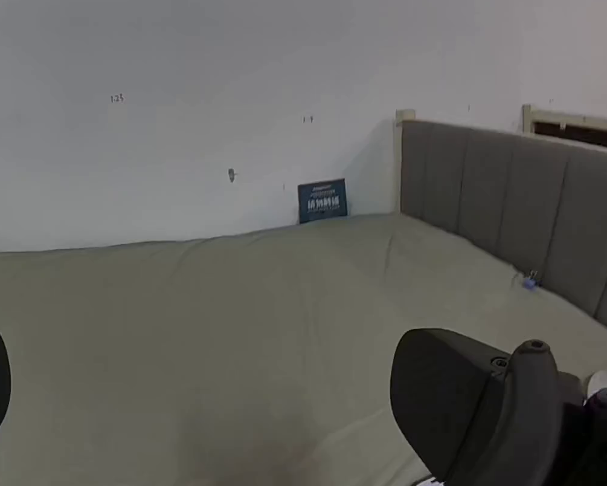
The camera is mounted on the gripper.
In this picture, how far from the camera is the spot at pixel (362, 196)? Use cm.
Depth: 124.5 cm.
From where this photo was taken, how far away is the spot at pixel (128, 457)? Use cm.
35.6 cm from the camera.
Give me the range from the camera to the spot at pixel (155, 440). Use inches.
Depth: 15.4 in.
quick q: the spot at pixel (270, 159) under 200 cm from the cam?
Yep
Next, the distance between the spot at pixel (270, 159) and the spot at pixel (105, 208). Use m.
Roughly 0.561 m in a straight line.
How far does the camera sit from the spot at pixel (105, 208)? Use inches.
37.8 in.
